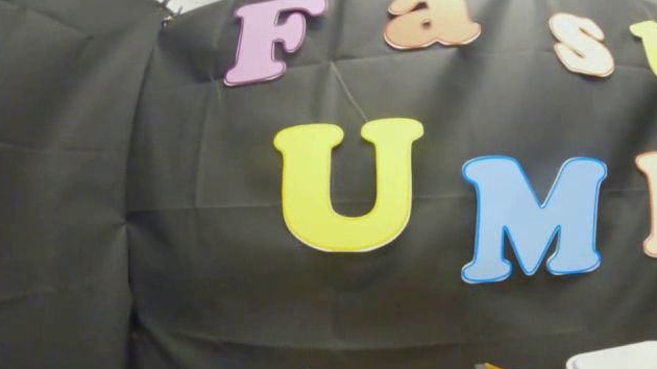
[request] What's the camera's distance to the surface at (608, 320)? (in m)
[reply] Approx. 0.563 m.
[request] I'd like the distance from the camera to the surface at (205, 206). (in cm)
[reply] Approx. 87.1 cm.
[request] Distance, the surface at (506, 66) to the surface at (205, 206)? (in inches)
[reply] Approx. 35.5 in.
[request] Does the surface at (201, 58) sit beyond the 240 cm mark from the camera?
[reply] No.
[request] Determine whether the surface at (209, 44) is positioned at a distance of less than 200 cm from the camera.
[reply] Yes.
